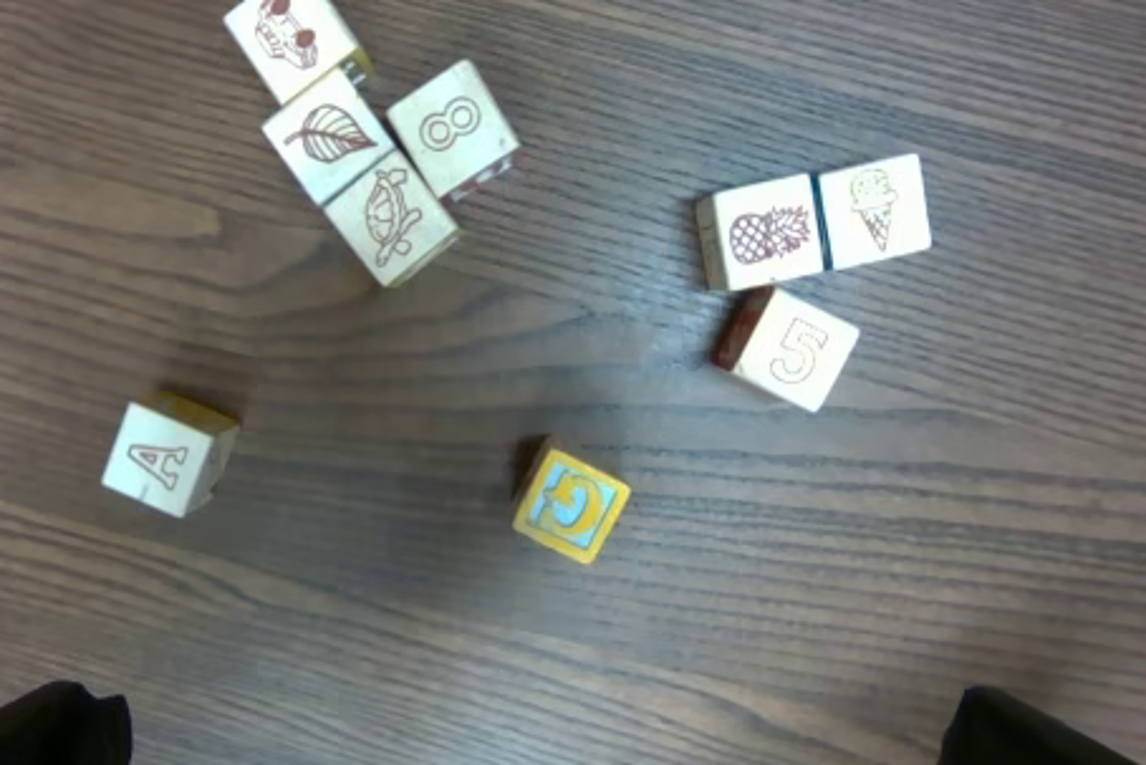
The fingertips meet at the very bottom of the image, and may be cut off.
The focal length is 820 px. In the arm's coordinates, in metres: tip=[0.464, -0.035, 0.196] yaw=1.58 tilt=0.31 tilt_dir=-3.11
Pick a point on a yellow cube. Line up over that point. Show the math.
Yellow cube: pixel (576, 496)
Going straight down, the gripper lands at: (505, 455)
Offset right in the image ≈ 0.023 m
Offset up in the image ≈ -0.008 m
Image right, in the arm's axes = (cos(yaw), sin(yaw)) = (cos(1.58), sin(1.58)) = (-0.009, 1.000)
Image up, in the arm's axes = (-sin(yaw), cos(yaw)) = (-1.000, -0.009)
Move = offset right · image right + offset up · image up = 0.023 · (-0.009, 1.000) + (-0.008) · (-1.000, -0.009) = (0.008, 0.023) m
Goal = tip + move = (0.464, -0.035) + (0.008, 0.023) = (0.472, -0.012) m
Distance to move = √(0.008² + 0.023²) = 0.024 m
Lined up to begin with (within 0.02 m)? 0.024 ≥ 0.02, so no
